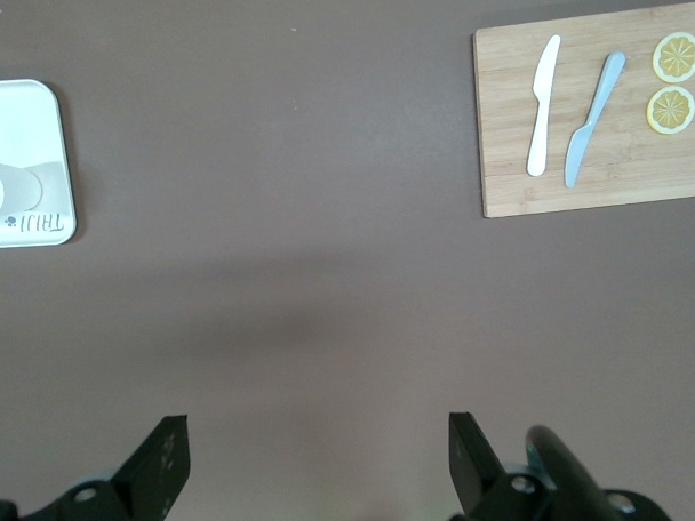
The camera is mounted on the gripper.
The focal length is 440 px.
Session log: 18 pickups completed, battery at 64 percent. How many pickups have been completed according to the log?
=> 18 pickups
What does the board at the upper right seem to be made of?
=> light wood or bamboo
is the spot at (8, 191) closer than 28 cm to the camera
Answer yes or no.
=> no
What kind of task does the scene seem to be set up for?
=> possibly kitchen or food preparation
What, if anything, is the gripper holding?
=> nothing
